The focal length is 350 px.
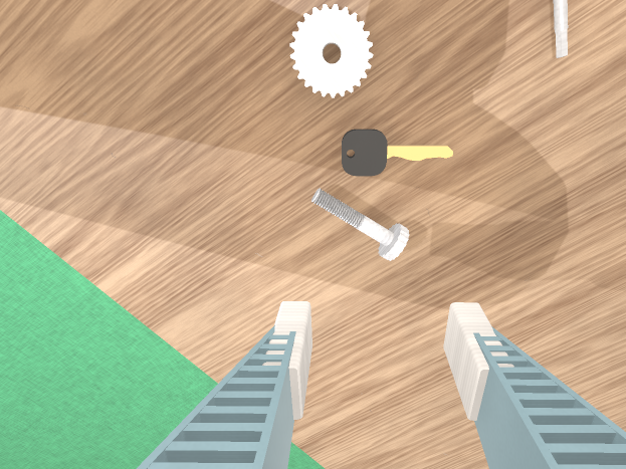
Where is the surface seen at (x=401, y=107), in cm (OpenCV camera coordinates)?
(4.1, -5.8, 15.4)

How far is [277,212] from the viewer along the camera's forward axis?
181 mm

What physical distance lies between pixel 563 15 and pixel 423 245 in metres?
0.12

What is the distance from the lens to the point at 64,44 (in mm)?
154

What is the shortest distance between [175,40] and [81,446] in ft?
5.20

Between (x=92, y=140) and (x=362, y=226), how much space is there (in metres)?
0.13

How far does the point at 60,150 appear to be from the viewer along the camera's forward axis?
17.4cm

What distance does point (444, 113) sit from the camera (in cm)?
15.3

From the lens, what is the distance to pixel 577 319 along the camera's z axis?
200 millimetres

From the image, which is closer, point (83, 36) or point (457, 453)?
point (83, 36)

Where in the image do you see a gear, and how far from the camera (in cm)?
(323, 34), 13.6 cm

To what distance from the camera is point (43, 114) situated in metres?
0.17

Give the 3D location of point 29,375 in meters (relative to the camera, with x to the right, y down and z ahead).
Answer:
(-0.840, 0.424, 1.146)

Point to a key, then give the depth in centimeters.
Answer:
[379,151], 16.0 centimeters

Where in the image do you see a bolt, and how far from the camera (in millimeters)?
(386,237), 168 millimeters

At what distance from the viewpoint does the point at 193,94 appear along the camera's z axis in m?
0.16

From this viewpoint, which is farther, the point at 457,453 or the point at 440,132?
the point at 457,453

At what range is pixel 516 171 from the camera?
0.16 meters

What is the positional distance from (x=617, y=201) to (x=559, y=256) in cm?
4.0
